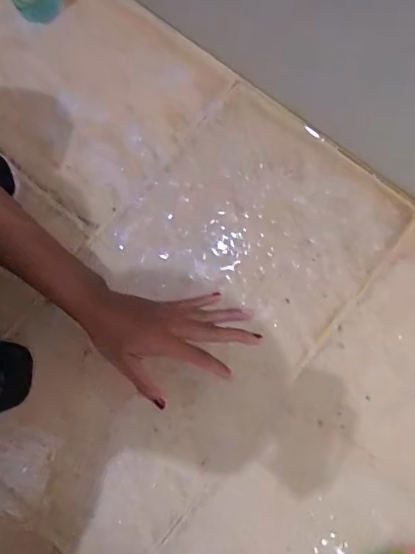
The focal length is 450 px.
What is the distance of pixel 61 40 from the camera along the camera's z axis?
0.64 meters

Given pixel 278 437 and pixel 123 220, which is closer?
pixel 278 437

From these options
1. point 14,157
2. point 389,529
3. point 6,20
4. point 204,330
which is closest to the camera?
point 204,330

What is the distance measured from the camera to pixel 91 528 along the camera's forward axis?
19.84 inches

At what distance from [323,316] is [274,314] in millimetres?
60

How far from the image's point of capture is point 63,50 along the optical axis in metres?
0.63

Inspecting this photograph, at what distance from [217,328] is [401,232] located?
300 millimetres

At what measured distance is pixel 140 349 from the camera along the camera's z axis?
15.99 inches

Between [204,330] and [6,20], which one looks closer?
[204,330]

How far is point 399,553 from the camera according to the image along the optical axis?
0.46 m

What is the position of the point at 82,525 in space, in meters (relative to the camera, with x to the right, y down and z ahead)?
(-0.145, 0.286, 0.506)

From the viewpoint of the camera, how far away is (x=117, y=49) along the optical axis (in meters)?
0.64

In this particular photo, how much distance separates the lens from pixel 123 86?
2.049ft

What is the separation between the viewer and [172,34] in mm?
646

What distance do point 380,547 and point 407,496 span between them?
63 millimetres

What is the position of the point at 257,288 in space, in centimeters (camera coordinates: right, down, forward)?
(6.2, 1.4, 56.5)

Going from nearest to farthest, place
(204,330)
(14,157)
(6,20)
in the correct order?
1. (204,330)
2. (14,157)
3. (6,20)

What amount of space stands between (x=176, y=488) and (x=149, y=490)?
0.03 metres

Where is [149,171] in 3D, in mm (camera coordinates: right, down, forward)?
(-77, -139, 598)

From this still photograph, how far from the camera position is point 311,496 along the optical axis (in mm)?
501

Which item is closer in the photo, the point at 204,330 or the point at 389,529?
the point at 204,330

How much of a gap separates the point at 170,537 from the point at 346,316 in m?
0.33

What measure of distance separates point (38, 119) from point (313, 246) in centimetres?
40.4
